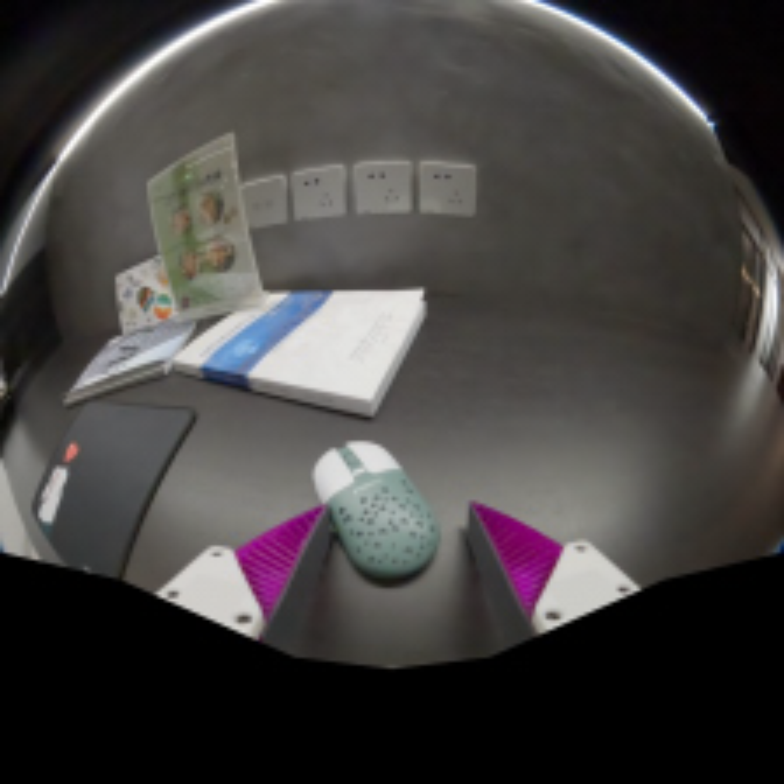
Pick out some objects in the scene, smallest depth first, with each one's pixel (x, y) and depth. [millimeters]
- white wall socket: [215, 586], 70 mm
- green and white computer mouse: [383, 523], 157 mm
- white book: [316, 348], 331 mm
- white wall socket: [446, 187], 392 mm
- white wall socket: [379, 187], 398 mm
- white wall socket: [316, 194], 406 mm
- white wall socket: [267, 197], 407 mm

